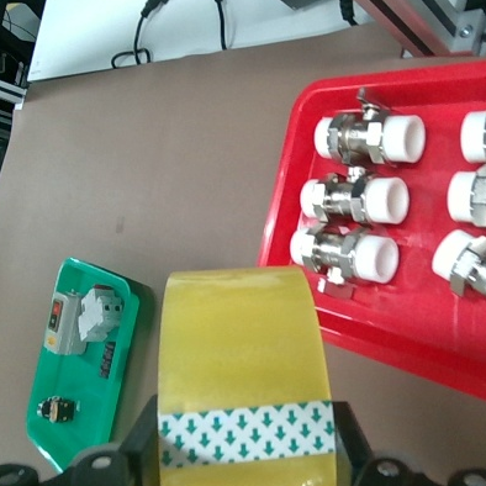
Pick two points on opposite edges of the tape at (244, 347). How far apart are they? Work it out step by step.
True size ≈ 5.1 cm
Edge pixels: (158, 405), (332, 405)
Apparent size = 332 − 158 = 174 px
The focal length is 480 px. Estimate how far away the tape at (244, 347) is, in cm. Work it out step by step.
Depth = focal length × true size ÷ apparent size = 480 × 5.1 ÷ 174 = 14.1 cm
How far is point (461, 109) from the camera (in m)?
0.426
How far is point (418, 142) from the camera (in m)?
0.432
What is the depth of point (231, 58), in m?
0.664
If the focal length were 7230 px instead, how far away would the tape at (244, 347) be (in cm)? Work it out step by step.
Depth = focal length × true size ÷ apparent size = 7230 × 5.1 ÷ 174 = 211.9 cm
